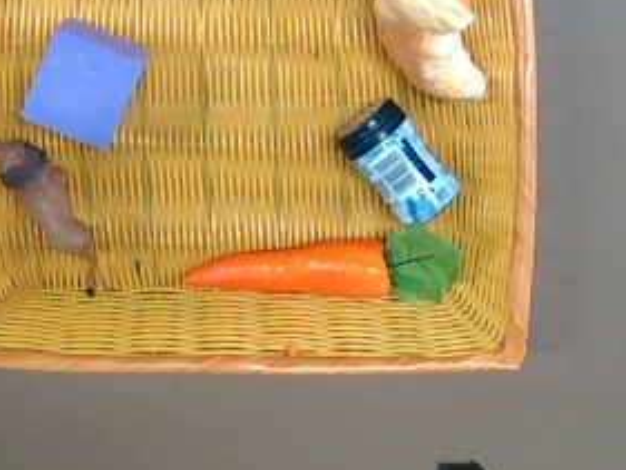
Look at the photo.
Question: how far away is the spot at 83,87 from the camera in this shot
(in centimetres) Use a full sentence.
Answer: From where the picture was taken, the spot at 83,87 is about 52.5 cm away.

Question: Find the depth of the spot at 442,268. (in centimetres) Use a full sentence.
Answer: From the viewpoint of this photo, the spot at 442,268 is 59.0 cm away.

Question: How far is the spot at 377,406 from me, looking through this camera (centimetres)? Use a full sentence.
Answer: Looking through the camera, the spot at 377,406 is about 65.4 cm away.

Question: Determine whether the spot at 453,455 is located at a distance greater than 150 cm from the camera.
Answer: no

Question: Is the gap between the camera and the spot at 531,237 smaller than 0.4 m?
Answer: no

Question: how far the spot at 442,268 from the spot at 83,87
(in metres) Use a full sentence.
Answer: The direct distance between the spot at 442,268 and the spot at 83,87 works out to 0.264 m.

